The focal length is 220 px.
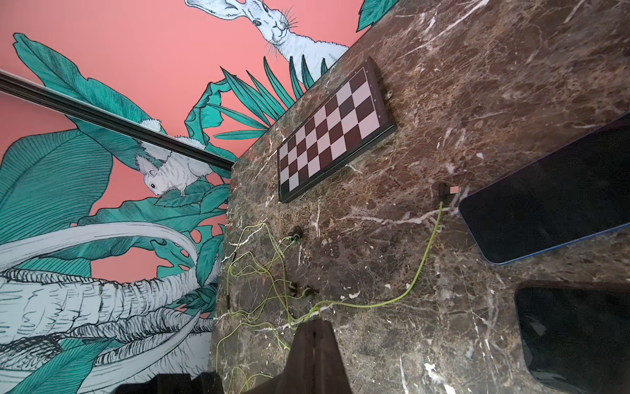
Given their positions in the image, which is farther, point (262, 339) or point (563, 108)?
point (262, 339)

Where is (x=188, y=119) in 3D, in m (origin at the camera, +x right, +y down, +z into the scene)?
(-0.392, -0.246, 0.698)

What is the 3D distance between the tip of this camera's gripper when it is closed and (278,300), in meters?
0.398

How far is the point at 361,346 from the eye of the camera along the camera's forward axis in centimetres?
30.3

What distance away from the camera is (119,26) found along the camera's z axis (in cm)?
46.7

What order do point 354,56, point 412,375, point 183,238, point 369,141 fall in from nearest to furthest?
point 412,375 → point 369,141 → point 354,56 → point 183,238

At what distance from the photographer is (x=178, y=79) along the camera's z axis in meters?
0.578

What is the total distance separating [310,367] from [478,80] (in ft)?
1.119

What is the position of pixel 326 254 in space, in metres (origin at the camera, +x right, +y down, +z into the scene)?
(0.026, 0.086, 0.390)

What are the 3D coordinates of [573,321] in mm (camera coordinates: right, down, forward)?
(204, 87, 172)

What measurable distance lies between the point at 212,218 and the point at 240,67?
49.0cm

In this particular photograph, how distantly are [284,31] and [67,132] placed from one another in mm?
662

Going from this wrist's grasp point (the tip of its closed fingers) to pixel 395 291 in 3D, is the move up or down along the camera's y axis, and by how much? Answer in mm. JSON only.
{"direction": "down", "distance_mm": 57}

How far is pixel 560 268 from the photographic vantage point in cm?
18.7

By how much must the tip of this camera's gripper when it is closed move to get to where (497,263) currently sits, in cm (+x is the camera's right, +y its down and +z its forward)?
(17.8, 0.4, 11.6)

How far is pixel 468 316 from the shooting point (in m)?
0.225

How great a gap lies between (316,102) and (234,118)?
31.2 cm

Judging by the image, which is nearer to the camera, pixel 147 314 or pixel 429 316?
pixel 429 316

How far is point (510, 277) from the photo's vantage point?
0.684 feet

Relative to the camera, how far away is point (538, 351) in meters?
0.181

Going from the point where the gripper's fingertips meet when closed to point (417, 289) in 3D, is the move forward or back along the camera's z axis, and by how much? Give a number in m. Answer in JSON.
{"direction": "forward", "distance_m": 0.171}

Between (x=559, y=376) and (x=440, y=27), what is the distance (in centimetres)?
39.6

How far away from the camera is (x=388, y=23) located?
15.82 inches

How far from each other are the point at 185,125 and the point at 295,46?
443 millimetres

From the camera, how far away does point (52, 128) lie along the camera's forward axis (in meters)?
0.599

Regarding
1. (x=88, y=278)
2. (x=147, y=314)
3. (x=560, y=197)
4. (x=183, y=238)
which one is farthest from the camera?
(x=183, y=238)

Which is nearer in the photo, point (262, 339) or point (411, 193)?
point (411, 193)
